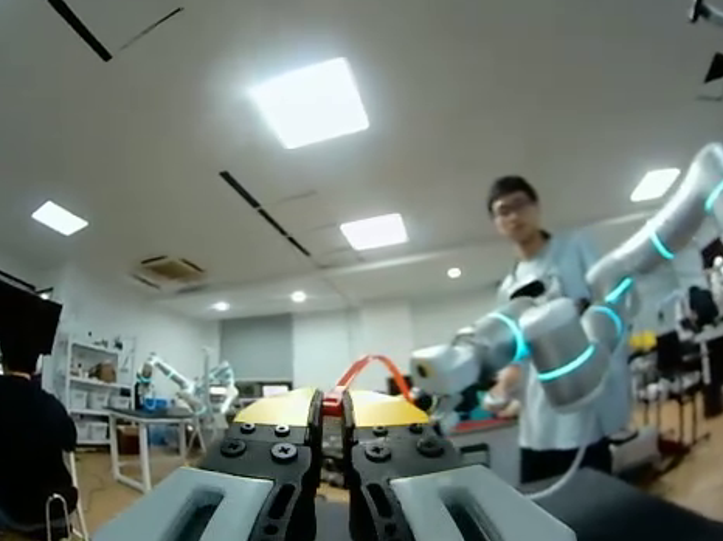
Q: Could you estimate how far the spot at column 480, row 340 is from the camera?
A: 48.7cm
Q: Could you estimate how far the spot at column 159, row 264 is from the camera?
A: 361.9cm
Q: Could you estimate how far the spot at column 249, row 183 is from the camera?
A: 246.3cm
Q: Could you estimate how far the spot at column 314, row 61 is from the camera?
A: 149.7cm
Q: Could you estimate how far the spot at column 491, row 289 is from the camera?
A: 507.0cm
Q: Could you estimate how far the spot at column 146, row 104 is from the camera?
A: 151.0cm
